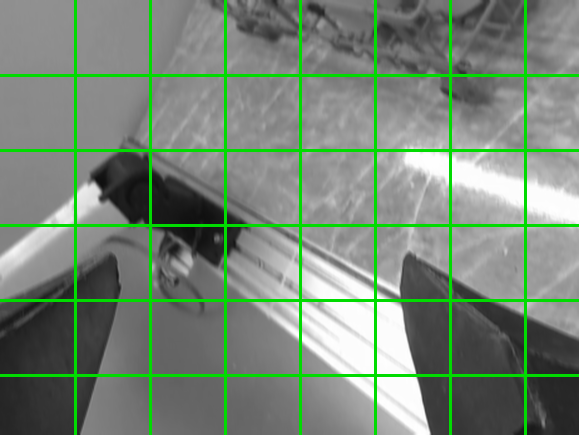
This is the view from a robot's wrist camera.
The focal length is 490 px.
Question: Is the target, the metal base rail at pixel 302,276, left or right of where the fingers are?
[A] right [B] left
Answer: [A] right

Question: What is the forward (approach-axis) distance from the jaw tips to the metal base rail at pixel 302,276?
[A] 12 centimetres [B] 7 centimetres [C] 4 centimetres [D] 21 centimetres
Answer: [D] 21 centimetres

